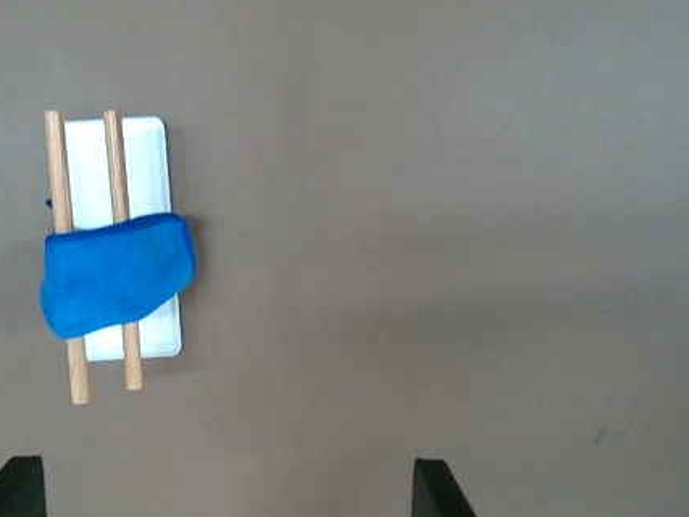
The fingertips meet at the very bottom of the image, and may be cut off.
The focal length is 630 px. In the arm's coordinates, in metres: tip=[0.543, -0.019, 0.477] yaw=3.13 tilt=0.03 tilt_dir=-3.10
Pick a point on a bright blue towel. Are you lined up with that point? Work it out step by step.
Bright blue towel: at (113, 273)
Spot straight below the gripper: (246, 280)
Offset right in the picture ≈ -0.110 m
Offset up in the picture ≈ 0.023 m
Picture right, in the arm's axes = (cos(yaw), sin(yaw)) = (cos(3.13), sin(3.13)) = (-1.000, 0.012)
Picture up, in the arm's axes = (-sin(yaw), cos(yaw)) = (-0.012, -1.000)
Move = offset right * picture right + offset up * picture up = -0.110 * (-1.000, 0.012) + 0.023 * (-0.012, -1.000) = (0.110, -0.024) m
Target = tip + move = (0.543, -0.019) + (0.110, -0.024) = (0.653, -0.043) m
Distance to move = sqrt(0.110^2 + (-0.024)^2) = 0.113 m
Lined up (within 0.02 m)? 0.113 >= 0.02, so no
